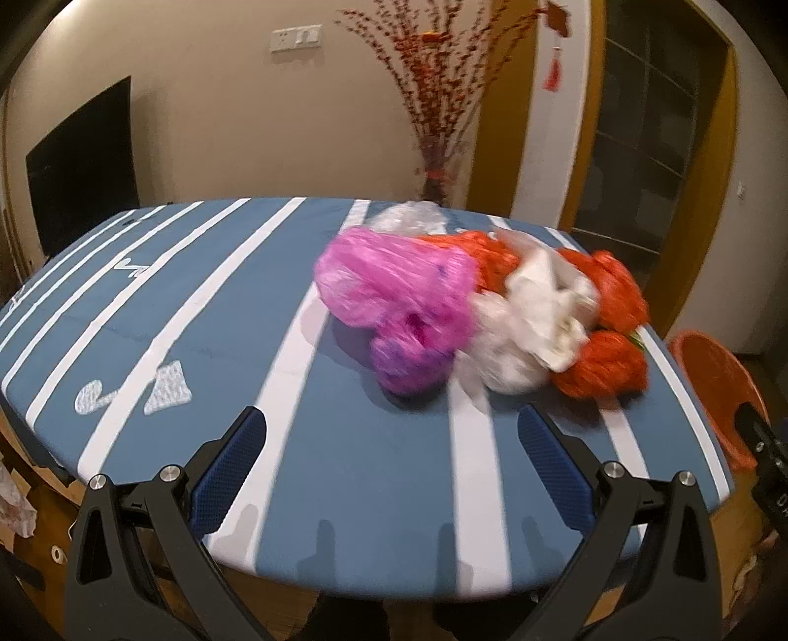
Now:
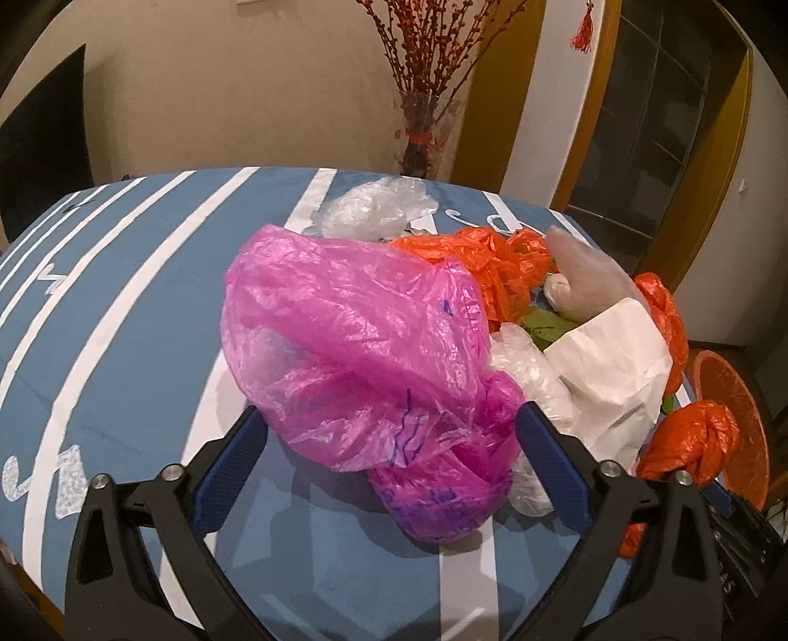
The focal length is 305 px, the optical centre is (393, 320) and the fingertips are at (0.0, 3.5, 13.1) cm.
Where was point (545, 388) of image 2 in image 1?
[506, 319]
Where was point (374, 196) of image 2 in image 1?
[403, 213]
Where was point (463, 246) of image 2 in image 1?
[459, 240]
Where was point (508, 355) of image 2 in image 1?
[485, 303]
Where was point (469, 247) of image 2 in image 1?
[463, 240]
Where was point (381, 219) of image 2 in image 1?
[408, 227]
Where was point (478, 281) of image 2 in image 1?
[471, 260]
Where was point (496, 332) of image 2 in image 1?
[479, 290]
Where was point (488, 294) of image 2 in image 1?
[480, 270]
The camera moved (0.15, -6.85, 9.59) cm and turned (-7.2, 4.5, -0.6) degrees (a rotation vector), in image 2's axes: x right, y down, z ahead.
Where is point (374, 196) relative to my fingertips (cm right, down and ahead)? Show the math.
Same point in image 1: (403, 213)
Lens distortion: small
With the camera's turn undone = (403, 213) rotated by (7.2, -4.5, 0.6) degrees = (380, 168)
Shift in y = 168 - 196 = -28 px
Pixels from centre = 168 - 320 = -152 px
Depth = (focal length * move down - pixels from centre * move ahead) / shift = (305 * (-6.85) - (-152) * 9.59) / (-28) = (-2089.25 - (-1457.68)) / (-28) = -631.57 / (-28) = 22.6 cm
Right of the camera ≈ -1.5 cm
Down from the camera ≈ -9.7 cm
Offset = (right, down, depth) - fingertips = (-1.5, -9.7, 22.6) - (0.0, 3.5, 13.1) = (-1.5, -13.2, 9.5) cm
Between the fingers? no
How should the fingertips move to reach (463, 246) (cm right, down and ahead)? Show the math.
Same point in image 1: (459, 240)
Lens distortion: small
With the camera's turn undone = (459, 240) rotated by (7.2, -4.5, 0.6) degrees = (438, 199)
Shift in y = 199 - 246 = -47 px
Pixels from centre = 199 - 320 = -121 px
Depth = (focal length * move down - pixels from centre * move ahead) / shift = (305 * (-6.85) - (-121) * 9.59) / (-47) = (-2089.25 - (-1160.39)) / (-47) = -928.86 / (-47) = 19.8 cm
Right of the camera ≈ 4.7 cm
Down from the camera ≈ -5.0 cm
Offset = (right, down, depth) - fingertips = (4.7, -5.0, 19.8) - (0.0, 3.5, 13.1) = (4.7, -8.5, 6.7) cm
Between the fingers? no
